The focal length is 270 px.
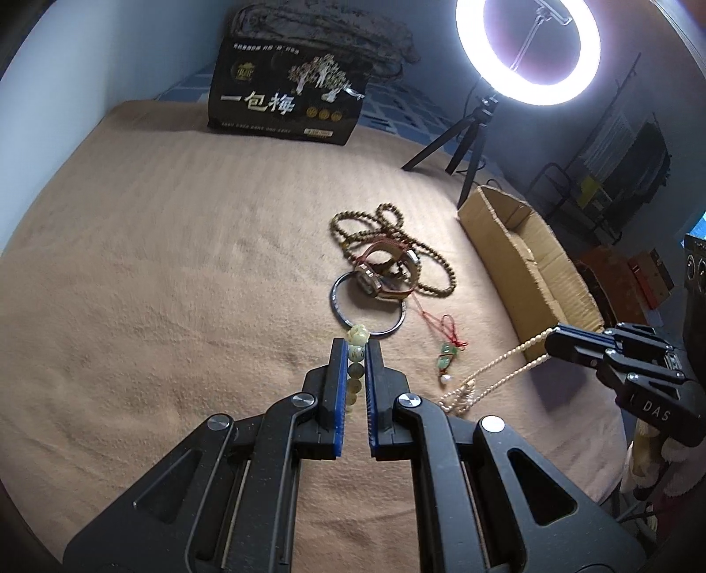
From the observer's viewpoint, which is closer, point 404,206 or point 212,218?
point 212,218

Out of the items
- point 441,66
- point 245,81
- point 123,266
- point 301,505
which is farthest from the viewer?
point 441,66

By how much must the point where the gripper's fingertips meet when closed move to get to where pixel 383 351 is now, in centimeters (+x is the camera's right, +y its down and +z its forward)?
(2.5, 2.5, 8.6)

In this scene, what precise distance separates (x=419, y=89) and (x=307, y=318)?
1.688 metres

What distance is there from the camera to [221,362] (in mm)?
168

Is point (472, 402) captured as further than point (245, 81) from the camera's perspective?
No

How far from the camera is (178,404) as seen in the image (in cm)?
13.9

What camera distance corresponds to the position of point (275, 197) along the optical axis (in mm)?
285

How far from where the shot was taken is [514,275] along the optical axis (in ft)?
0.928

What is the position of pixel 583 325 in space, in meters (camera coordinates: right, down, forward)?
(0.358, 0.073, 0.307)

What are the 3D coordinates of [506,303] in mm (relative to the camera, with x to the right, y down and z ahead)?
(190, 31, 299)

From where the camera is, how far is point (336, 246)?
0.271 metres

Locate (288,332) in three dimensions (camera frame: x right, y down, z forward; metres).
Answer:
(-0.050, 0.041, 0.201)

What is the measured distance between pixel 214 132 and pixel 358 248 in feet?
0.967

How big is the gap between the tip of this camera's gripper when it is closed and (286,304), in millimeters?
101

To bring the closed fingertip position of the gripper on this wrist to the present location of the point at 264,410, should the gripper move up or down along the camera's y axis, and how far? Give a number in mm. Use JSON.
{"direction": "down", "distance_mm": 54}

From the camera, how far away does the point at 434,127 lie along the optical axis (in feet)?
2.502

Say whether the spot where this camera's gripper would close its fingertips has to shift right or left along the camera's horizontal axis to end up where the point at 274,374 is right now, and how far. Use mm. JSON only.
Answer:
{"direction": "left", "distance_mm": 55}

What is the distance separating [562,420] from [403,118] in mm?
820

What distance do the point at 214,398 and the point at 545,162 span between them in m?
2.484

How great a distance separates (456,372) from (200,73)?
98.3 centimetres

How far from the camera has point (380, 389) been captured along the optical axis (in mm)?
85

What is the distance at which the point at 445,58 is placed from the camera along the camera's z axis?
114.9 centimetres

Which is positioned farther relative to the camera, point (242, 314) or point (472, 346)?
point (472, 346)

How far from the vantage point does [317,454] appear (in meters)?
0.066

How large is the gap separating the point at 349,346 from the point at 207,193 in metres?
0.241

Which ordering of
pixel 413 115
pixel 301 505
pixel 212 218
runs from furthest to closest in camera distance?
1. pixel 413 115
2. pixel 212 218
3. pixel 301 505
